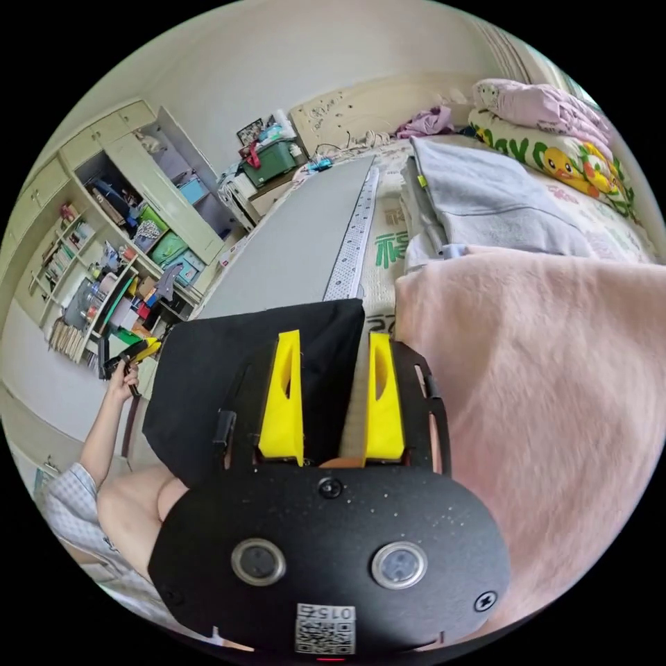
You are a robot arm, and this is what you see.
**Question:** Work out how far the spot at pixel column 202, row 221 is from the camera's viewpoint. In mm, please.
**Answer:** 1765 millimeters

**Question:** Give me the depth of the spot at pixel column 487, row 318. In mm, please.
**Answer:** 91 millimeters

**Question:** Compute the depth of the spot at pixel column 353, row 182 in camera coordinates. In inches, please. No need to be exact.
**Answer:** 24 inches

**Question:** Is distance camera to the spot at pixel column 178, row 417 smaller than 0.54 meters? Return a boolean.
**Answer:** true

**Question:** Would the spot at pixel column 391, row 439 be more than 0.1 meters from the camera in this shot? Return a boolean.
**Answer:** false

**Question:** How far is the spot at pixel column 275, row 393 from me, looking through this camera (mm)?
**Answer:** 78 millimeters

